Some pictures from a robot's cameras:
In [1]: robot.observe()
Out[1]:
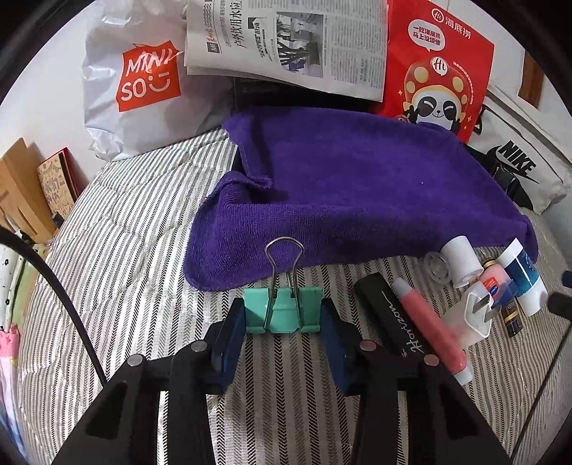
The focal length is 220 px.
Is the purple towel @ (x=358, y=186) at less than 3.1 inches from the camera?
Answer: Nope.
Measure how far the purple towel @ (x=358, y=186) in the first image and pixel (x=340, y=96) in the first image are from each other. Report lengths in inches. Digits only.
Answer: 6.4
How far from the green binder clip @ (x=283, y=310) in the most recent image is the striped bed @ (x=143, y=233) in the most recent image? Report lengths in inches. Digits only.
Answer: 5.4
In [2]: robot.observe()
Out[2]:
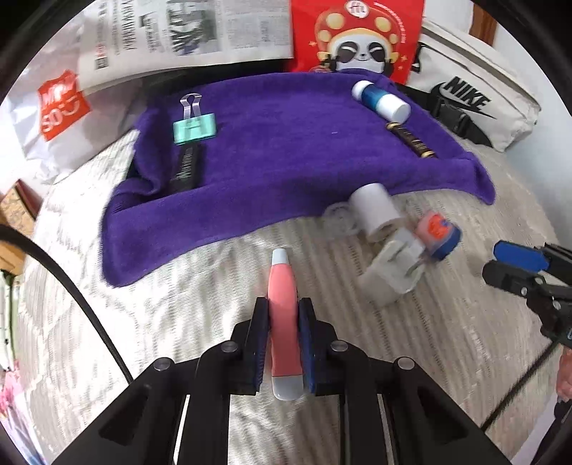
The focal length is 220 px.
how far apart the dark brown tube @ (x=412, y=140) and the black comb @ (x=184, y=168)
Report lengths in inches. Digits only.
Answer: 9.2
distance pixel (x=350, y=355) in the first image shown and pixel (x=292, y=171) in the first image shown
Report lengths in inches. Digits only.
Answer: 6.9
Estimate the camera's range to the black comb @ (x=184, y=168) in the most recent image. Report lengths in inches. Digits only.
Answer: 6.4
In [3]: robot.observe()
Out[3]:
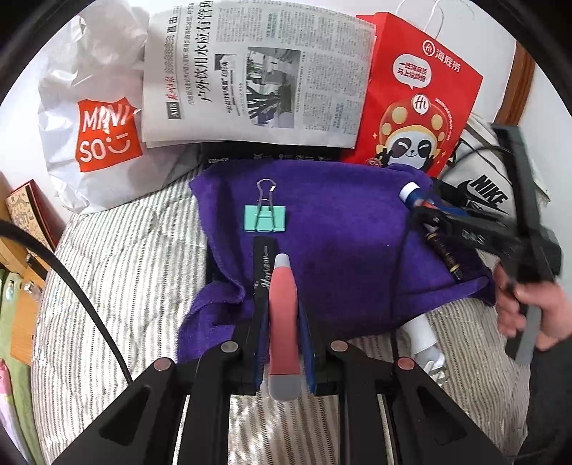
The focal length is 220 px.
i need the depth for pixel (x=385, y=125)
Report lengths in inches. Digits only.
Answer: 10.2
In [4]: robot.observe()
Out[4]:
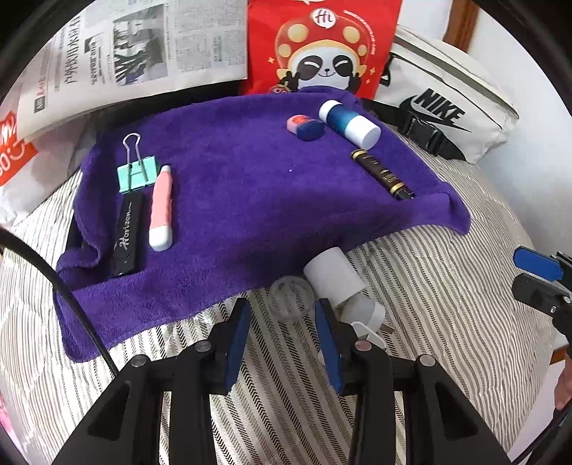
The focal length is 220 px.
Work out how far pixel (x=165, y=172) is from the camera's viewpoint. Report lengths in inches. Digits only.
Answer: 6.6
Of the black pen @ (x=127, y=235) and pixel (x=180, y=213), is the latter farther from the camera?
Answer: Yep.
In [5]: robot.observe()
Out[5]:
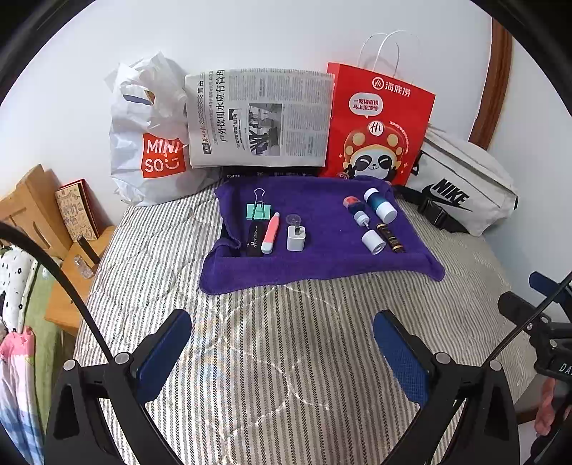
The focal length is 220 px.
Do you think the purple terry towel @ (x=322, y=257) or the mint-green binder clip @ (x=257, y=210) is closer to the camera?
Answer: purple terry towel
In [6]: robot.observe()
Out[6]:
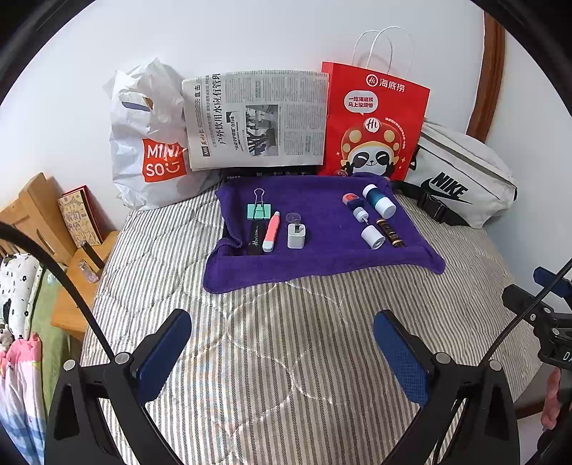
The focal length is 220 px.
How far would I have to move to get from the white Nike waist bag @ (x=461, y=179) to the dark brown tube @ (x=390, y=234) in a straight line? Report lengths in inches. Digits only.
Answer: 10.2
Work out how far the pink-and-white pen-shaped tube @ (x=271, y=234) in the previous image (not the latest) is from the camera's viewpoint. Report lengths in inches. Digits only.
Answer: 13.6
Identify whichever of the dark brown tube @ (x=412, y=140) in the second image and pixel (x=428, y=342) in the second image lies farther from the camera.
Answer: dark brown tube @ (x=412, y=140) in the second image
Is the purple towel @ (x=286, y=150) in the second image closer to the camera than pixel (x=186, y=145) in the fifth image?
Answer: Yep.
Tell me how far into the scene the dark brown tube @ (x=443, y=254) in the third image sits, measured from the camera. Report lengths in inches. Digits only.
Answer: 9.2
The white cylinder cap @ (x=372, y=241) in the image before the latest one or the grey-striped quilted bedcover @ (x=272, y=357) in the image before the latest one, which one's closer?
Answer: grey-striped quilted bedcover
